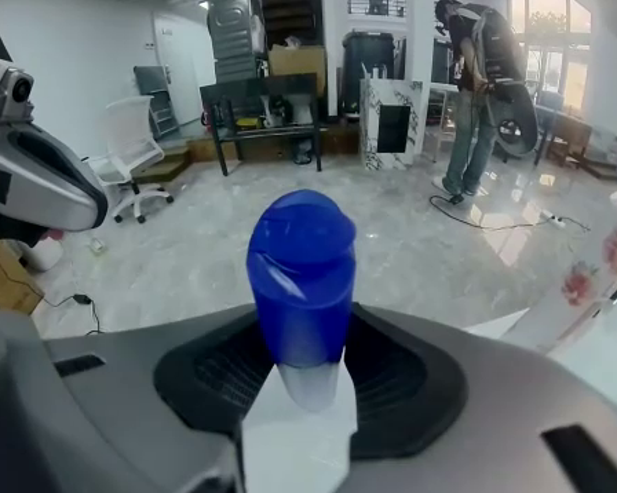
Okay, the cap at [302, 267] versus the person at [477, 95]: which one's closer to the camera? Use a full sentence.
Comparing how far the cap at [302, 267] and the person at [477, 95] are from the camera, the nearer is the cap.
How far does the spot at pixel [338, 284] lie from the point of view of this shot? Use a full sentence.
The camera's distance to the spot at pixel [338, 284] comes out to 0.07 m.
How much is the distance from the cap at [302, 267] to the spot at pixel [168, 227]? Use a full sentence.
The cap at [302, 267] and the spot at pixel [168, 227] are 1.65 m apart.
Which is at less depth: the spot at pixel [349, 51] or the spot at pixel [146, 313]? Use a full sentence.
Between the spot at pixel [146, 313] and the spot at pixel [349, 51], the nearer to the camera turns out to be the spot at pixel [146, 313].
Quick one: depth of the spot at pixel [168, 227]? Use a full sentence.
The spot at pixel [168, 227] has a depth from the camera of 1.36 m.
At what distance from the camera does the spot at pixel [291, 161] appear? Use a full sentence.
The depth at the spot at pixel [291, 161] is 2.06 m.
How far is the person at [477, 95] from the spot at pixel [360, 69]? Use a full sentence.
The distance separating the person at [477, 95] and the spot at pixel [360, 69] is roughly 1.36 m.
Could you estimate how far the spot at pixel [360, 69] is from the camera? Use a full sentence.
The distance between the lens and the spot at pixel [360, 69] is 1.70 m.
